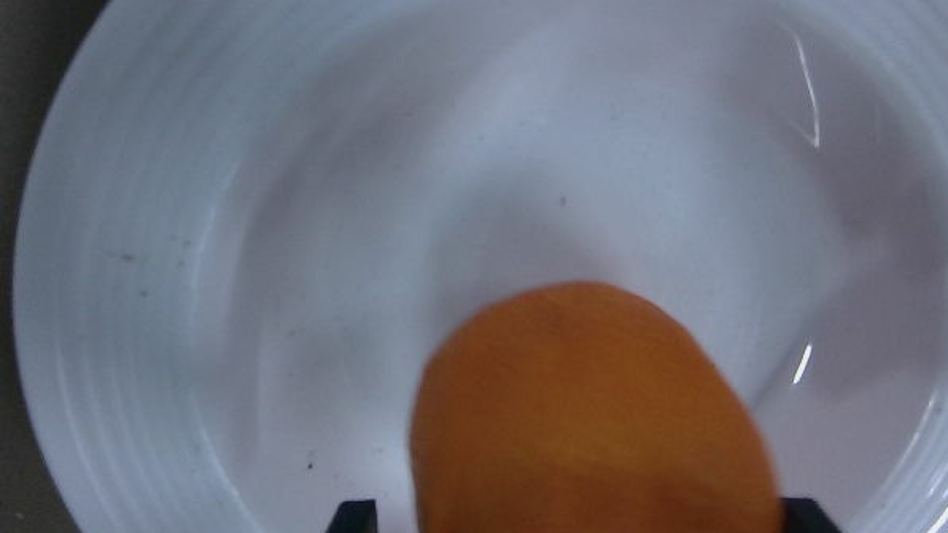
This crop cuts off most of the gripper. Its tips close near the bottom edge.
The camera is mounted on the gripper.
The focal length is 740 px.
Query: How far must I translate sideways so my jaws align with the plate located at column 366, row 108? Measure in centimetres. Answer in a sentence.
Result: The left/right displacement of the plate located at column 366, row 108 relative to the tool tip is 4.0 cm left.
